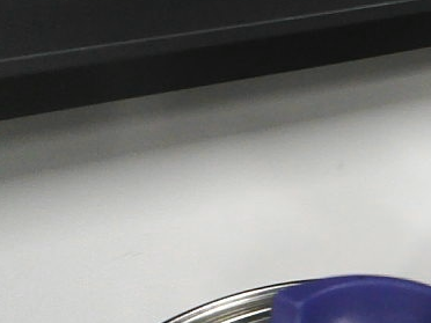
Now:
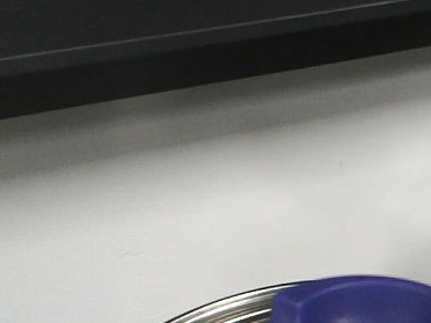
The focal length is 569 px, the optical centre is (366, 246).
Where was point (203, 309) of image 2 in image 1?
[203, 308]
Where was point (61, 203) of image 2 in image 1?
[62, 203]
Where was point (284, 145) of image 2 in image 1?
[285, 145]
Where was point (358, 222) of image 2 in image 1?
[359, 223]
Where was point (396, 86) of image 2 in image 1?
[398, 86]
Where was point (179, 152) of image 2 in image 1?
[179, 152]
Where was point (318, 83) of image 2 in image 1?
[319, 84]
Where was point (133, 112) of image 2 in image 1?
[134, 113]
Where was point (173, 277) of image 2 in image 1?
[173, 277]
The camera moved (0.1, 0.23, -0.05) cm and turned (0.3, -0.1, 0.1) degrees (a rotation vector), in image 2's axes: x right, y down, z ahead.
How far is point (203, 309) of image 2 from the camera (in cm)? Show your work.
Match in image 1: (203, 308)
Lens distortion: small
Corrected for the turn = (203, 308) rotated by (-0.3, 0.1, -0.1) degrees = (204, 311)
Shift in y = 311 - 309 = 2 px, too small to triangulate
Depth ≈ 18.5 cm
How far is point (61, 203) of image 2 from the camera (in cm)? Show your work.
Match in image 1: (62, 203)
Lens distortion: small
Corrected for the turn = (62, 203) rotated by (-0.3, 0.1, -0.1) degrees = (63, 207)
Shift in y = 207 - 203 = 4 px, too small to triangulate
Depth ≈ 30.4 cm
